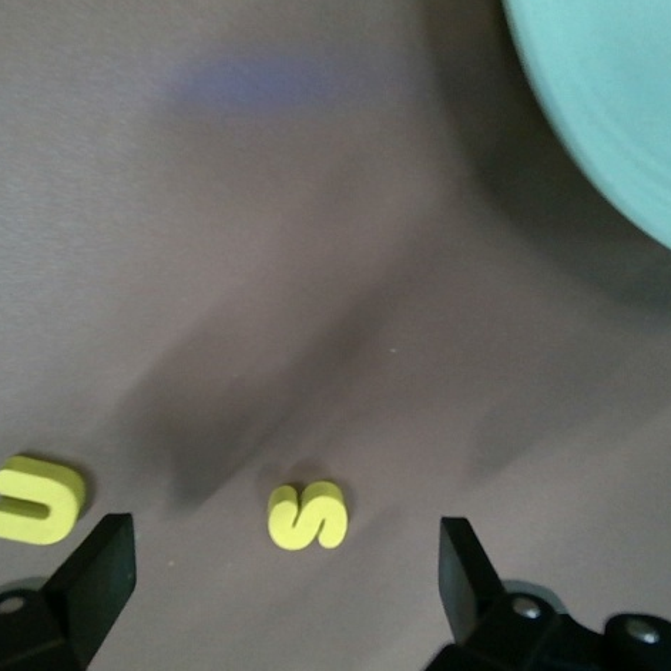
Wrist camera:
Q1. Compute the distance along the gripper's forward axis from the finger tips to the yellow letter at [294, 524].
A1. The yellow letter at [294, 524]: 0.7 cm.

